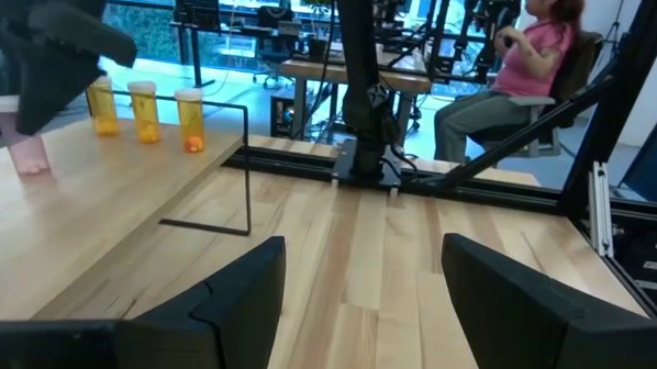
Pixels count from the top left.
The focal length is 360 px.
[request] Is the surface at (244, 47) nearer the camera than the pink bottle located at (26, 153) is?
[reply] No.
[request] Is the surface at (198, 158) nearer the camera than the surface at (546, 65) is?
[reply] Yes.
[request] Is the surface at (498, 260) nearer the camera than the surface at (398, 270) is?
[reply] Yes.
[request] What is the distance between the pink bottle located at (26, 153) and the surface at (502, 152), measured point to point?
[reply] About 24.3 inches.
[request] is the camera less than 10 inches away from the surface at (502, 152)
[reply] No.
